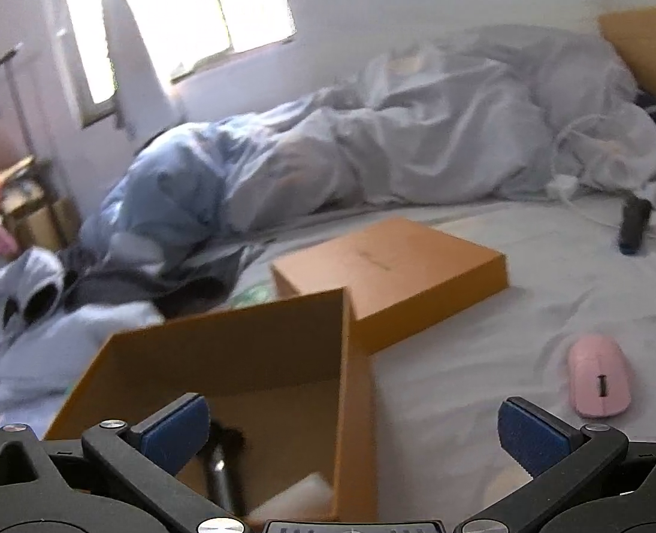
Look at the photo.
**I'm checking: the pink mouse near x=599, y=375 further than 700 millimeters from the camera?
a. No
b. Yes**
a

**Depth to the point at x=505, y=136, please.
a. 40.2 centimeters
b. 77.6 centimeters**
b

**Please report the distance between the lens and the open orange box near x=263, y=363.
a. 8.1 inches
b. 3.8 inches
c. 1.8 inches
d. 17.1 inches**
d

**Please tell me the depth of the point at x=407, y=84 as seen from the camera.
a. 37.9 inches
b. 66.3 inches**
a

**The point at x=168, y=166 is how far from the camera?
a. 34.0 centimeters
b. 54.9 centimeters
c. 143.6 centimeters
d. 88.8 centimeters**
d

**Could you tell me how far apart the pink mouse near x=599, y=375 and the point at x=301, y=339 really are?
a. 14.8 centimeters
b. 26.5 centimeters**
b

